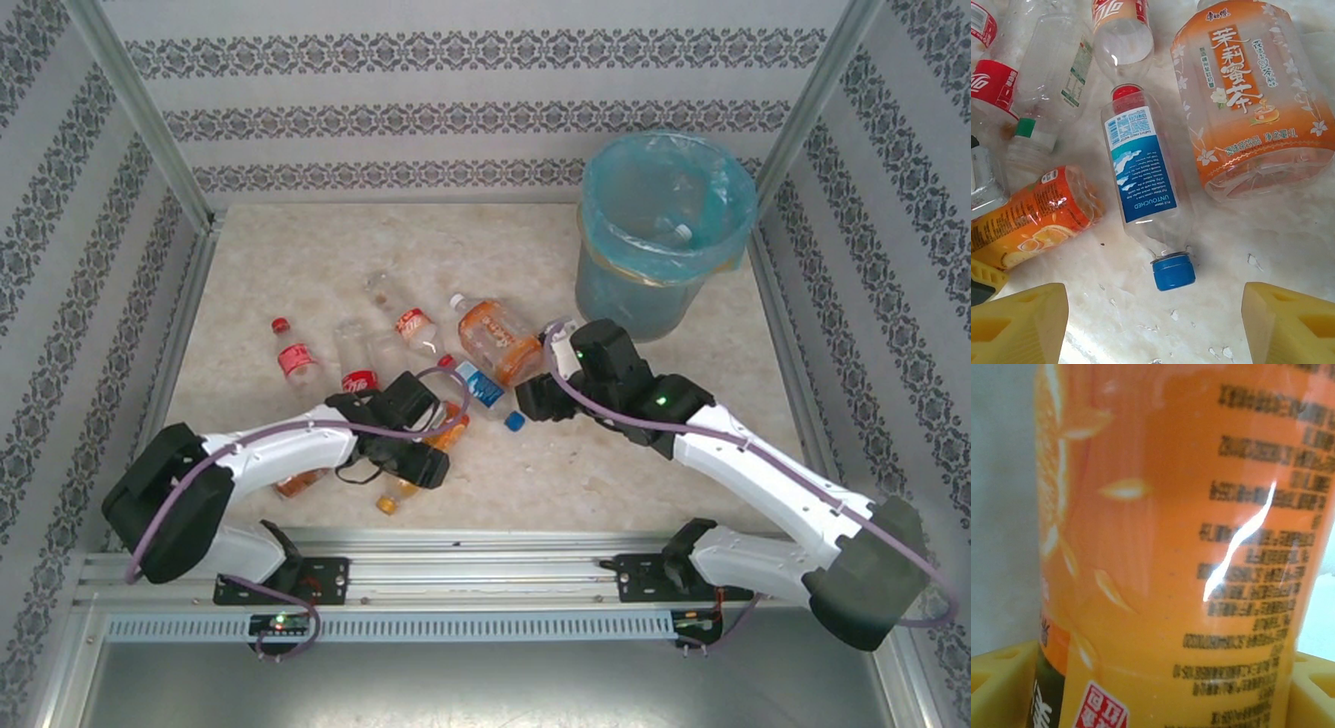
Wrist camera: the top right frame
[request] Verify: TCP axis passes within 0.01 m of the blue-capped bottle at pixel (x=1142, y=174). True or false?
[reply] False
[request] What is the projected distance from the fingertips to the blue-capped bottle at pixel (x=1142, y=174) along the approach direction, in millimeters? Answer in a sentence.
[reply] Depth-wise, along the approach, the blue-capped bottle at pixel (x=1142, y=174) lies in front of the fingers by 139 mm.
